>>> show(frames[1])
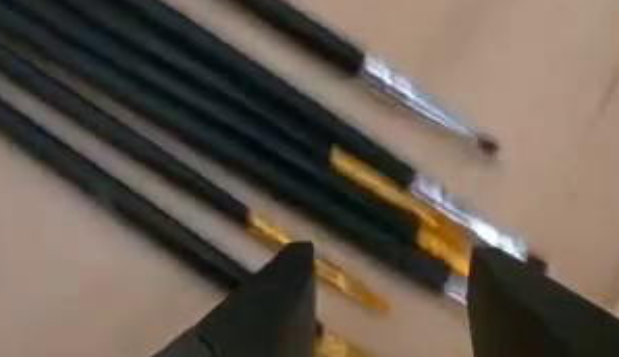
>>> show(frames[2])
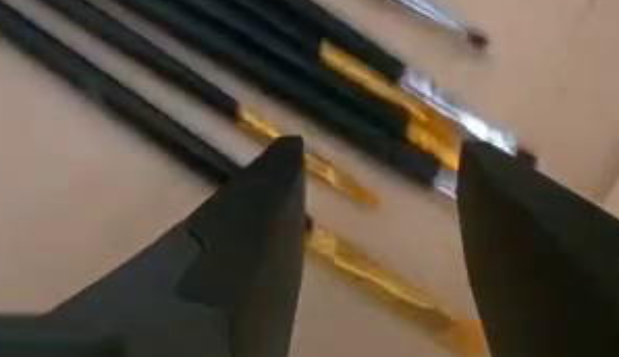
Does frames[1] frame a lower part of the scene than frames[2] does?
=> No.
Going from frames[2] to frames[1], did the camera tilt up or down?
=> Up.
